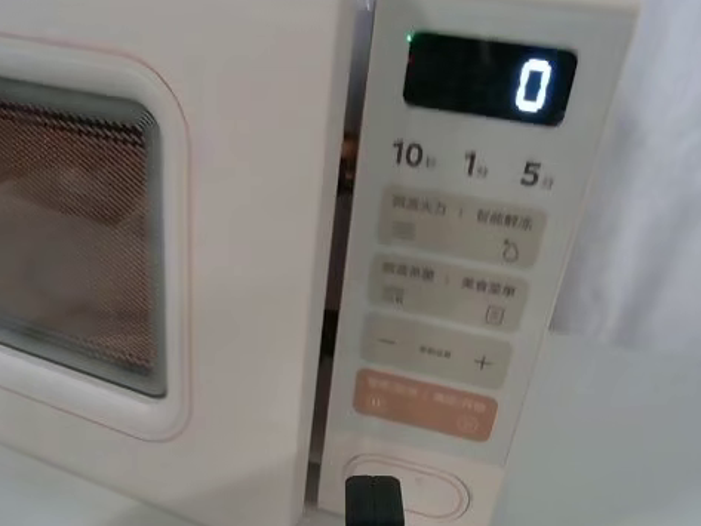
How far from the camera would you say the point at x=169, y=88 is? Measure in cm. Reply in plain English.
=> 19.6 centimeters from the camera.
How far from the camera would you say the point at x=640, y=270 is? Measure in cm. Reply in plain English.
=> 55.7 centimeters from the camera.
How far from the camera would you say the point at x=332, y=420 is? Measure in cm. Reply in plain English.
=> 25.3 centimeters from the camera.
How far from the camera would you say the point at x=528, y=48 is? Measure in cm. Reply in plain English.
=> 18.1 centimeters from the camera.
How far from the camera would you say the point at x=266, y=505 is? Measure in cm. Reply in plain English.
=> 25.9 centimeters from the camera.
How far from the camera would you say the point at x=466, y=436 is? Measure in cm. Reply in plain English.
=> 23.9 centimeters from the camera.
